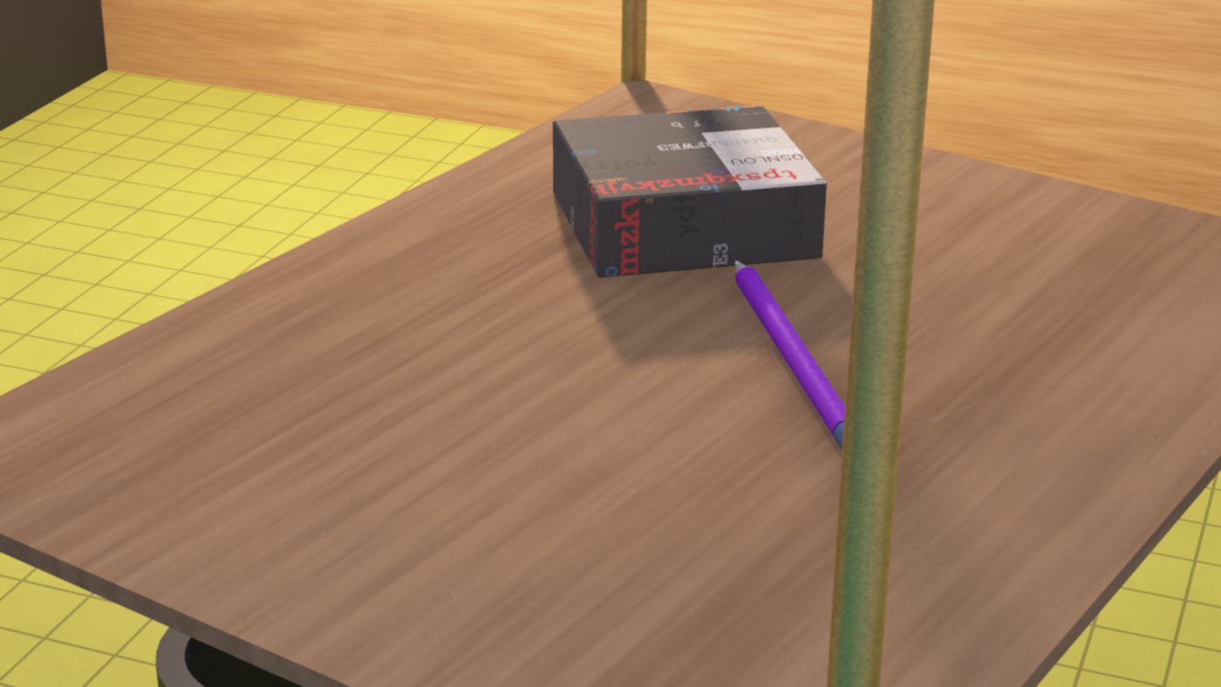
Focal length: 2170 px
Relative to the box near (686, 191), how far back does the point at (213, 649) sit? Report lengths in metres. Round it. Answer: Approx. 0.24 meters
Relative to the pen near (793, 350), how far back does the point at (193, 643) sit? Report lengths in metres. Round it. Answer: Approx. 0.28 meters
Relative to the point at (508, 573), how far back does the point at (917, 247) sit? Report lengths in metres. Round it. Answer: Approx. 0.18 meters
